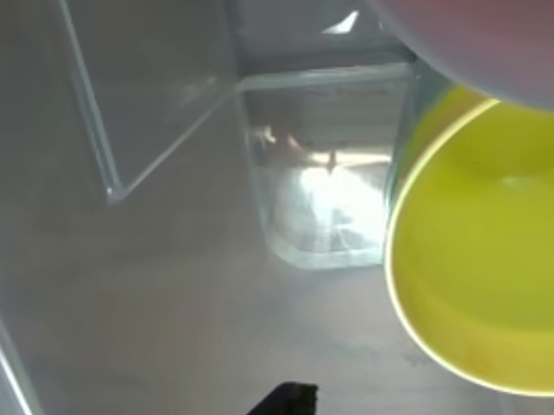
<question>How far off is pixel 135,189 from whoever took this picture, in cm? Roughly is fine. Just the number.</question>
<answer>26</answer>
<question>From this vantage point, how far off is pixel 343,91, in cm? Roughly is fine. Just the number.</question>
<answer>23</answer>
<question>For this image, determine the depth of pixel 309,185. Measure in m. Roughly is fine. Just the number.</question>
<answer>0.25</answer>
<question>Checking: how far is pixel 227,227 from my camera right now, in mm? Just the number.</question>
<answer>264</answer>
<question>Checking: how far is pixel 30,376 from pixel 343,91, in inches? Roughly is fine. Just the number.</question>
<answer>7</answer>
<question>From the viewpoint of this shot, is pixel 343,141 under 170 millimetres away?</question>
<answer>no</answer>
